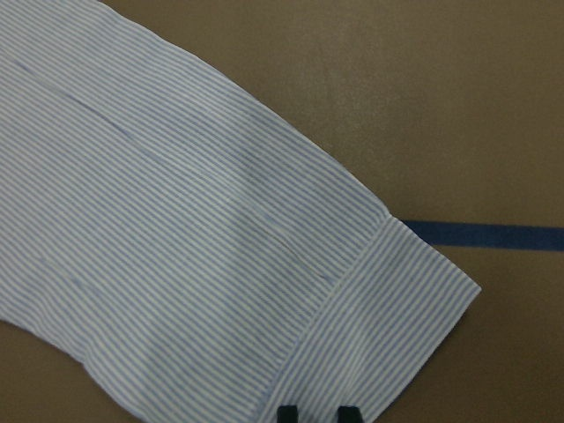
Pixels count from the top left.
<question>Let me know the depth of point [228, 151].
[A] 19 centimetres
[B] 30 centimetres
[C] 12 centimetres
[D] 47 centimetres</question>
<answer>A</answer>
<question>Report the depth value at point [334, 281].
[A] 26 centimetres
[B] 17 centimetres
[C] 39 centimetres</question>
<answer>B</answer>
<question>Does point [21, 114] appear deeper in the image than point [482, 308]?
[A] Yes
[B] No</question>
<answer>A</answer>
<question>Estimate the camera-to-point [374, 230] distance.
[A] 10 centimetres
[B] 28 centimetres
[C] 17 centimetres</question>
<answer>C</answer>
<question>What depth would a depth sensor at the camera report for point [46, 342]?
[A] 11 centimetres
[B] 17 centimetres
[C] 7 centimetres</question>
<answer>B</answer>
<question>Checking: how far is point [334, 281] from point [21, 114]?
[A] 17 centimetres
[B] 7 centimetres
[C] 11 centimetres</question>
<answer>A</answer>
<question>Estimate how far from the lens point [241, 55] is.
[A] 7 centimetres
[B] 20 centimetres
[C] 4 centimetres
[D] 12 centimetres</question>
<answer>B</answer>
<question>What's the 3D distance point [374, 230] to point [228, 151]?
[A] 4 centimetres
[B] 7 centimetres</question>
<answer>B</answer>
